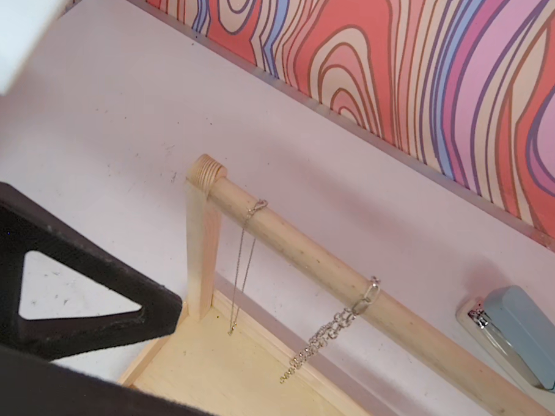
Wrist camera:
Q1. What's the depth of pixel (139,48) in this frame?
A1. It's roughly 630mm from the lens.

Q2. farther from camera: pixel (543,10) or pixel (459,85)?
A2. I'd go with pixel (459,85).

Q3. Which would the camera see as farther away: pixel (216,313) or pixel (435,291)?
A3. My answer is pixel (435,291).

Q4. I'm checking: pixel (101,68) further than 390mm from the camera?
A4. Yes

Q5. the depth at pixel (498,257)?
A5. 561mm from the camera.

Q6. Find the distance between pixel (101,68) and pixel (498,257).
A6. Somewhere around 591mm.

